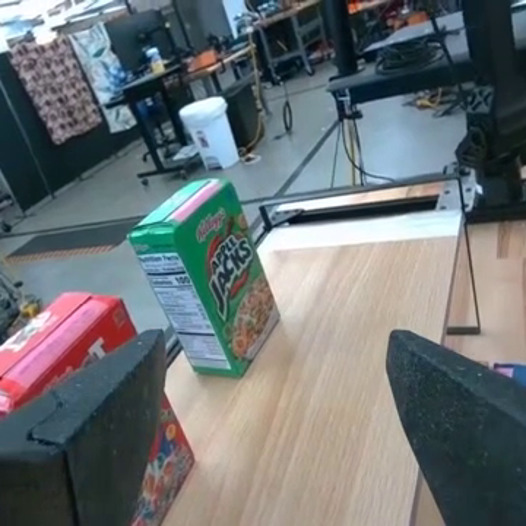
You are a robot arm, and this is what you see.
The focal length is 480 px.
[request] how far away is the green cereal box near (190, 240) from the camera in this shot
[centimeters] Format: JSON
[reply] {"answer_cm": 29.3}
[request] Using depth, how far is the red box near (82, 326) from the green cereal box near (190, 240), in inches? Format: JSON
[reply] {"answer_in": 4.0}
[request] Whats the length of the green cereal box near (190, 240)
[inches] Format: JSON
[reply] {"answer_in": 5.0}
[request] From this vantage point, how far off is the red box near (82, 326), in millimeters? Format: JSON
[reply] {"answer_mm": 212}
